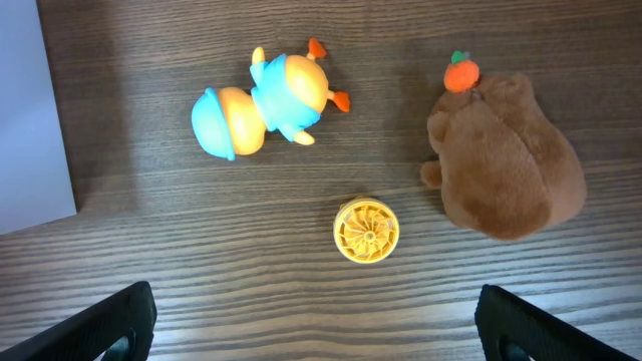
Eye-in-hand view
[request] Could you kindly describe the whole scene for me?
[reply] Several small items are spread out on a wood-grain surface, seen from above. A blue and orange toy-like figure lies toward the upper left, a brown plush with a small orange fruit shape on it sits at the right, and a round yellow ribbed object is near the middle. A plain pale sheet or panel is at the left edge, and two dark gripper tips show at the bottom corners.
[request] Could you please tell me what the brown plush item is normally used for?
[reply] It is a soft toy, normally used for cuddling, playing or decoration.
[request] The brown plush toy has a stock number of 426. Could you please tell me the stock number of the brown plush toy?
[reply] The stock number of the brown plush toy is 426.
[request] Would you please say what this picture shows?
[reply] The picture shows a brown plush toy, a blue and orange figure and a round yellow ribbed object on a wood-grain surface, with dark gripper tips at the lower edge.
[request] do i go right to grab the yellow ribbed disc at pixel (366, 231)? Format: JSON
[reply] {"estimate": true}
